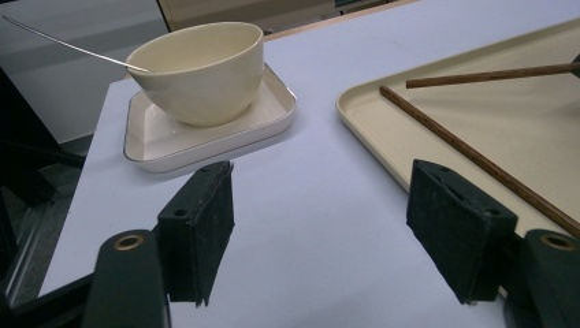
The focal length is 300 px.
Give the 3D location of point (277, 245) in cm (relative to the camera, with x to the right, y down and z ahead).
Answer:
(-0.8, 4.8, 17.5)

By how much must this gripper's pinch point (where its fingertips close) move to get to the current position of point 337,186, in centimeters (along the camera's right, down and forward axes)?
(2.2, 0.8, 9.0)

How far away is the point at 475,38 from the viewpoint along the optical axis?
34.9cm

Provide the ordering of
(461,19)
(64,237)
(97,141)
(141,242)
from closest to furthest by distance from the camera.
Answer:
(141,242) < (64,237) < (97,141) < (461,19)

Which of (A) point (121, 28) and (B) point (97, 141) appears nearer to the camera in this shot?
(B) point (97, 141)

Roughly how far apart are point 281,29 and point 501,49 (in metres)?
1.331

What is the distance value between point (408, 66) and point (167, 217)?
0.320 m

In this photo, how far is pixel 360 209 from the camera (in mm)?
185

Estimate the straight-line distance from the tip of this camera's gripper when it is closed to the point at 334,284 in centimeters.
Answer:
6.8

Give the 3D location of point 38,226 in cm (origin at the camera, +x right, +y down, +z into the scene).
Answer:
(-95.1, 23.5, 111.3)

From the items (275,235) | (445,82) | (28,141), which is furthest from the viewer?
(28,141)

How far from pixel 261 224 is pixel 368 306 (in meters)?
0.079

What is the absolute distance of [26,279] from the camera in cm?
94.1

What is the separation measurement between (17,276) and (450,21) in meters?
1.341

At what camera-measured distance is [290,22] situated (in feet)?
4.851

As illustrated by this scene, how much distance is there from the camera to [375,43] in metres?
0.382

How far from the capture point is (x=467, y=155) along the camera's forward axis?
0.661 feet

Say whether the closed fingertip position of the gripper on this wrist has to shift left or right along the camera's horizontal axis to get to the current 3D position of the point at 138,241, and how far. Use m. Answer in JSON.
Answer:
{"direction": "left", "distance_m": 0.044}

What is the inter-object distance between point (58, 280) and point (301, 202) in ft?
0.511

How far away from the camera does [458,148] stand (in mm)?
207

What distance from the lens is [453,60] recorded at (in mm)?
294

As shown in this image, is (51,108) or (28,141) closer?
(28,141)

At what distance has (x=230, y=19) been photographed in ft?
4.495

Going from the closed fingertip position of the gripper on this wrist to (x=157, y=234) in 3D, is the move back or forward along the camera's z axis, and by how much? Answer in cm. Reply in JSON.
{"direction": "back", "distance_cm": 4.4}

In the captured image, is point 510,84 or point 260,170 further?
point 510,84

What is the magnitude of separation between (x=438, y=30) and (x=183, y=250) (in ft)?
1.410

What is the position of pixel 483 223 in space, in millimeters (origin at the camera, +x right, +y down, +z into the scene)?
(45, 14, 69)
